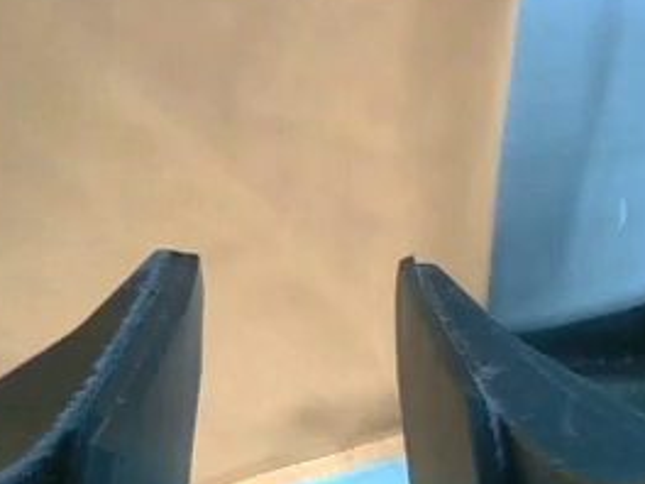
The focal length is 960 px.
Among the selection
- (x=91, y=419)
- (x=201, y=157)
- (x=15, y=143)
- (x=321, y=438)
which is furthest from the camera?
(x=321, y=438)

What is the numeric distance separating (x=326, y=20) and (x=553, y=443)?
8.05 inches

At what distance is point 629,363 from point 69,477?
0.26 metres

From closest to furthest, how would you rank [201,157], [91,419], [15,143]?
1. [91,419]
2. [15,143]
3. [201,157]

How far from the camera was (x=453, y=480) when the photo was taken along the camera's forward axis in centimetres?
9.7

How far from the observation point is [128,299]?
124 mm

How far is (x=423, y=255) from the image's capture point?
32.7 centimetres

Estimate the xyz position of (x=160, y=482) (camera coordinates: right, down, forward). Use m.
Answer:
(-0.019, 0.027, 0.112)

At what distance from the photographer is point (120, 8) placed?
0.23 meters

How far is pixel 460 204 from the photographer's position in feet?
1.08

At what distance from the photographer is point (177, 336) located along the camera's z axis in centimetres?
12.1

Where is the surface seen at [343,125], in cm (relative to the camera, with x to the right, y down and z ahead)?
(0.6, -3.5, 28.4)

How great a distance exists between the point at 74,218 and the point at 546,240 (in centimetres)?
19.8

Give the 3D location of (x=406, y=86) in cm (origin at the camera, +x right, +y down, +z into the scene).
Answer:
(2.6, -4.8, 29.5)

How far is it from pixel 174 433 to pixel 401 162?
194mm

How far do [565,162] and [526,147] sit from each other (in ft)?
0.09

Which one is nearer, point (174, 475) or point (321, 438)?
point (174, 475)

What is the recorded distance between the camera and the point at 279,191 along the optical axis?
0.28 metres

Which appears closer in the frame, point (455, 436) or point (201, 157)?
point (455, 436)

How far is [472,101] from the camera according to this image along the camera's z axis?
12.47 inches

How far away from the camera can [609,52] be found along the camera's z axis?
35.7 centimetres

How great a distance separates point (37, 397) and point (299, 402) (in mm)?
222

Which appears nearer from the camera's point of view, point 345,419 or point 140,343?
point 140,343
